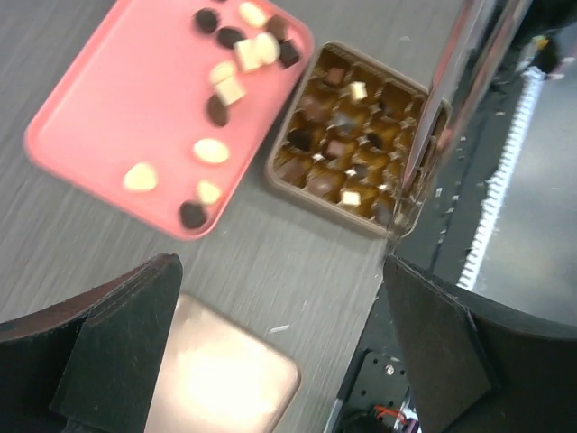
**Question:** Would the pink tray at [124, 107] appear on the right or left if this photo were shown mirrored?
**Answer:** Right.

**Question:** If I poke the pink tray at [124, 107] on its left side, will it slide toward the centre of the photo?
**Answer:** Yes.

